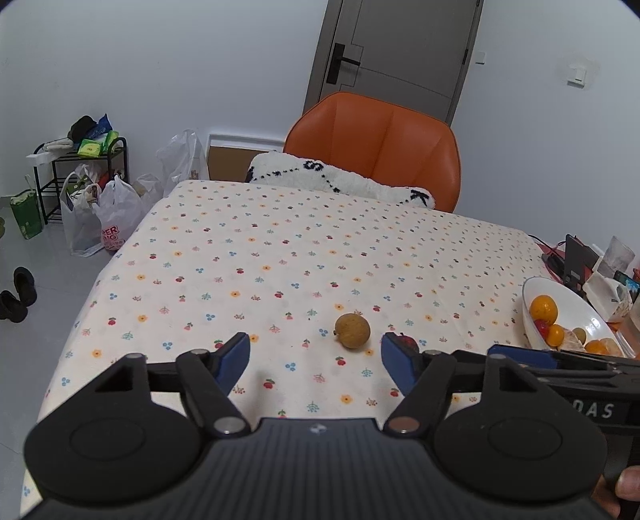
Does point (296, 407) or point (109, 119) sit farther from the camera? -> Point (109, 119)
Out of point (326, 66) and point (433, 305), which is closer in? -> Point (433, 305)
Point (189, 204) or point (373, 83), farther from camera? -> Point (373, 83)
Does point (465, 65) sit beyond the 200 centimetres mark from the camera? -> No
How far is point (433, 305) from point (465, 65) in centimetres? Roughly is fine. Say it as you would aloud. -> One hundred seventy-seven centimetres
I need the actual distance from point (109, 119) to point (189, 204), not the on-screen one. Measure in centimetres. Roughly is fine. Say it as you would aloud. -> One hundred fifty-six centimetres
